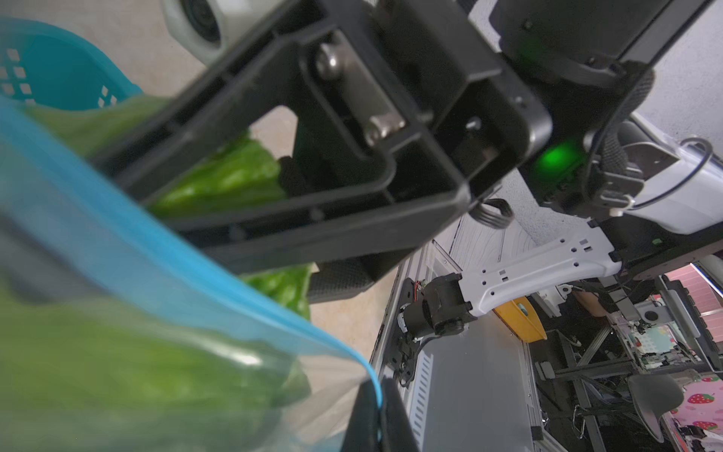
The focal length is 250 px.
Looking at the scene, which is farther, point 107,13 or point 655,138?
point 107,13

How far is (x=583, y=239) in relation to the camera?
1.061 feet

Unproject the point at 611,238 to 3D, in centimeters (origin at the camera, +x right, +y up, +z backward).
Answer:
(29.4, 0.2, -30.8)

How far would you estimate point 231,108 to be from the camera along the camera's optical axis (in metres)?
0.051

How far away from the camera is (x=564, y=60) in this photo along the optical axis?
95 millimetres

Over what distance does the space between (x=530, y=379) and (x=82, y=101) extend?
1038 millimetres

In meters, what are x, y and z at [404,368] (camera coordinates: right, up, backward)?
(0.058, -0.206, -0.432)

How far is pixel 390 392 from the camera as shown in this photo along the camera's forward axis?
0.268 ft

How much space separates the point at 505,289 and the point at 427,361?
21.6cm

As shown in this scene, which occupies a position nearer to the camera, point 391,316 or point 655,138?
point 655,138

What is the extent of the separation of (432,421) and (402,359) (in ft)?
0.364

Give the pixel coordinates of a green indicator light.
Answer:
(560, 159)

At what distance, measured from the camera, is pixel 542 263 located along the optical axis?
342 mm

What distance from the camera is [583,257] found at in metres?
0.315

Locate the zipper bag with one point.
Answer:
(176,274)

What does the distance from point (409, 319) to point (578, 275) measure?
0.255m

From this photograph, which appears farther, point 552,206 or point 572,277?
point 572,277

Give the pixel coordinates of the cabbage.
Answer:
[118, 384]

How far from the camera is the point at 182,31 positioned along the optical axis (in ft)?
0.321

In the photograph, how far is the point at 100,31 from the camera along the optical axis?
34.7 centimetres
